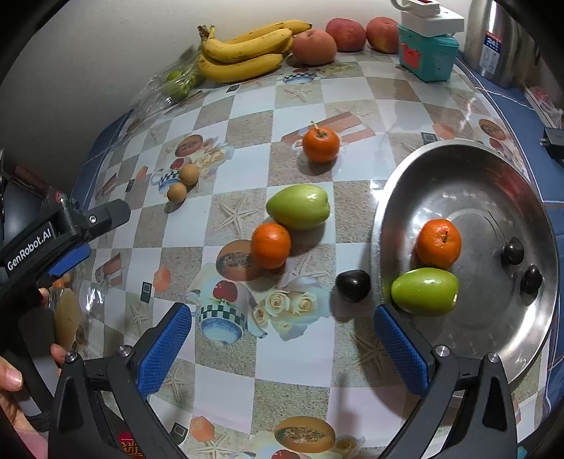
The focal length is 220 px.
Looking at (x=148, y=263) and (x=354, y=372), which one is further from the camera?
(x=148, y=263)

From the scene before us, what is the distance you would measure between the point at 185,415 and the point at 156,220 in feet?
0.807

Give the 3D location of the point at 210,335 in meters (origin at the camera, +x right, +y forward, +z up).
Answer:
(-0.068, 0.189, -0.090)

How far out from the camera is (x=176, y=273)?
0.726 feet

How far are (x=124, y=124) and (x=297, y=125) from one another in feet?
1.746

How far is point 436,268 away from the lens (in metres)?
0.136

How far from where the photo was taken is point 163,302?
215mm

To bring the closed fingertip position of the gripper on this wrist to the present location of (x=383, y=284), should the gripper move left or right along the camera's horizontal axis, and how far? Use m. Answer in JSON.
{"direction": "right", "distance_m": 0.070}

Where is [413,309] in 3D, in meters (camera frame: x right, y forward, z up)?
(0.095, 0.129, -0.048)

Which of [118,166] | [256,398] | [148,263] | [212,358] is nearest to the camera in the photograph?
[256,398]

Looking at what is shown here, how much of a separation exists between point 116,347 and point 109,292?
3.38 inches

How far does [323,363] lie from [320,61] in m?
0.401

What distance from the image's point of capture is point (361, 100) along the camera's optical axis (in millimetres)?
219

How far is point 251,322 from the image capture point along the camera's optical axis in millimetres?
184

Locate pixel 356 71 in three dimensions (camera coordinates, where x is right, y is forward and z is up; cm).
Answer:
(11.6, 23.9, 26.2)

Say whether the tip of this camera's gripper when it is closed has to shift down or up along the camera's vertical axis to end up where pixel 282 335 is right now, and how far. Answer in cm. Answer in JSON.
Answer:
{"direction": "down", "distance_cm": 4.3}

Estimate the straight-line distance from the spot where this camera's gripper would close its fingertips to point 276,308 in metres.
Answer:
0.057

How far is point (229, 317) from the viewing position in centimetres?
19.0

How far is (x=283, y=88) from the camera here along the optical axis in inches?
10.25

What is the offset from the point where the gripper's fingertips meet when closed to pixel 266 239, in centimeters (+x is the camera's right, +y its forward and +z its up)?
(-1.2, 3.7, 3.9)

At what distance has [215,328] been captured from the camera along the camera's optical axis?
190 millimetres

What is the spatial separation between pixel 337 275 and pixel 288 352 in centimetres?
7.8

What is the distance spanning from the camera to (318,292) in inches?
6.94

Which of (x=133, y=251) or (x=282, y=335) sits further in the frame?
(x=133, y=251)

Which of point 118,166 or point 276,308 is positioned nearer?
point 276,308

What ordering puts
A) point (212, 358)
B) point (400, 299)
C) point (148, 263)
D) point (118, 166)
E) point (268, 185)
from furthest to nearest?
point (118, 166) → point (148, 263) → point (268, 185) → point (212, 358) → point (400, 299)

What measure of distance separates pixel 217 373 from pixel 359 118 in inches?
12.36
